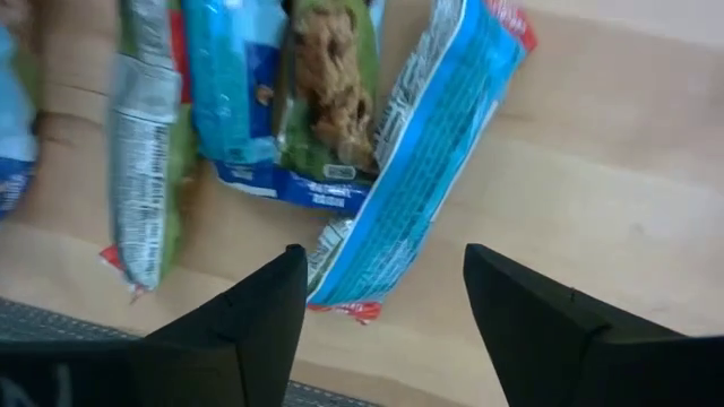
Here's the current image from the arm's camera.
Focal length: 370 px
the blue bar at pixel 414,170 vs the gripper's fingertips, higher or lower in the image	higher
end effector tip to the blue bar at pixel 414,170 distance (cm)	3.1
